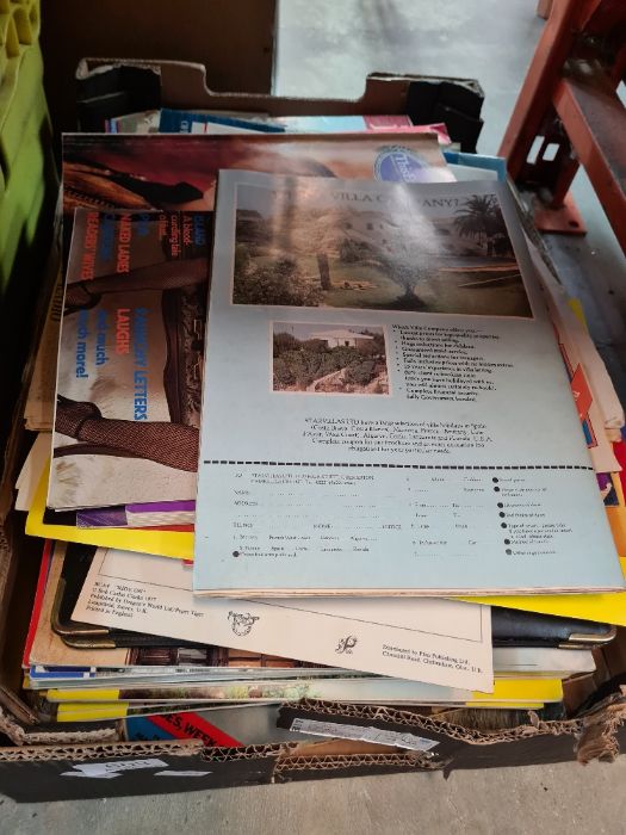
width of the magazine at column 388, row 400 in scene ... 21.7 cm
the cardboard box at column 202, row 94 depth (from camera) ... 77.9 cm
measured distance the white paper sheet at column 296, row 624 to the cardboard box at column 202, row 94 ... 40.3 cm
